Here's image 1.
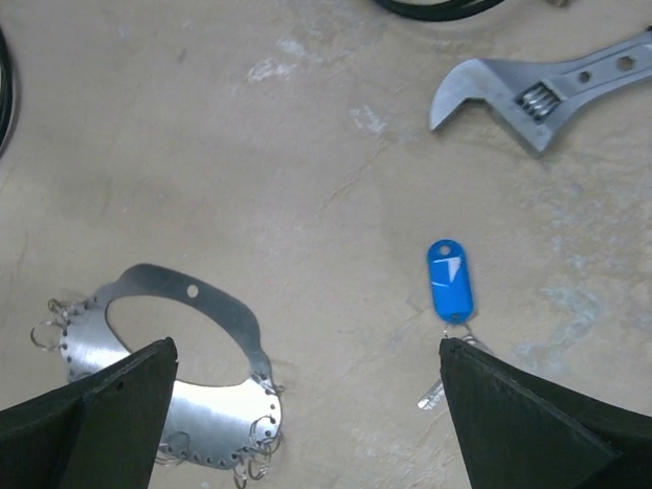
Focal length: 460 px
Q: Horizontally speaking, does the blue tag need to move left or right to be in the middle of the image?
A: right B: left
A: B: left
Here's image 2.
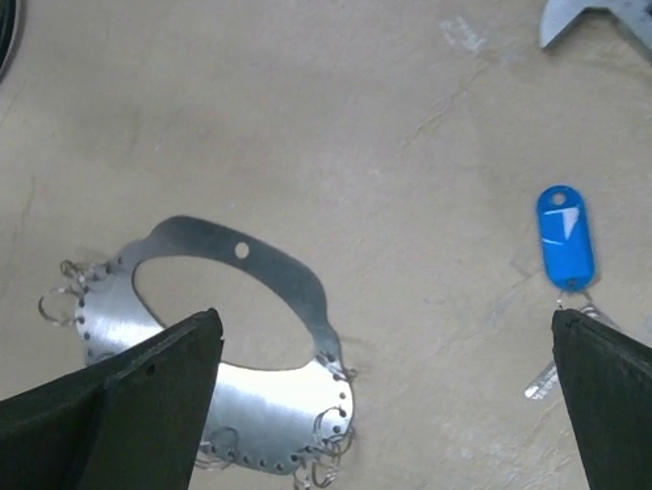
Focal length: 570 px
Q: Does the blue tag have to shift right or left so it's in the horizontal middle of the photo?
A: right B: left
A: B: left
